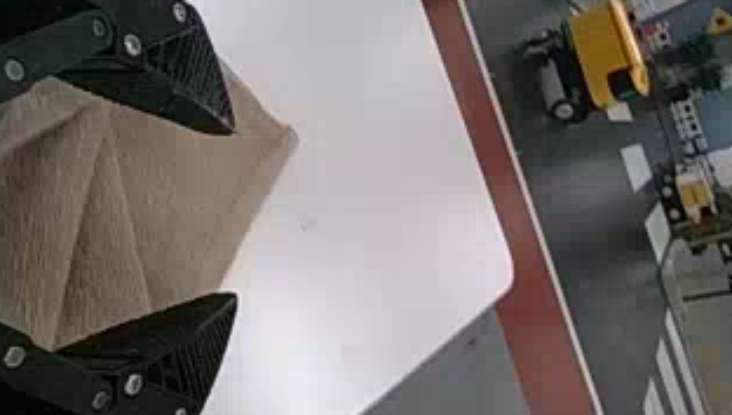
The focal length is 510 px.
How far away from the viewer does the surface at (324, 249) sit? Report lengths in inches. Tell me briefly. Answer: The camera sees the surface at (324, 249) at a depth of 14.9 in.
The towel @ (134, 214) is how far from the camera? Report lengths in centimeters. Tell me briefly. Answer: The range from the camera to the towel @ (134, 214) is 27.7 cm.
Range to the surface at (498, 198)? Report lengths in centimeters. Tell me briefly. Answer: The surface at (498, 198) lies at roughly 273.7 cm from the camera.
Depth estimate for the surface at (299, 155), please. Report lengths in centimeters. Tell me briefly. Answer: In camera coordinates, the surface at (299, 155) has a depth of 38.8 cm.
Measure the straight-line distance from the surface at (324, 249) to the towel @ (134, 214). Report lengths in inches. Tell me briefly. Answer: Straight-line distance, the surface at (324, 249) to the towel @ (134, 214): 5.4 in.
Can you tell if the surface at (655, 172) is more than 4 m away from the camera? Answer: Yes
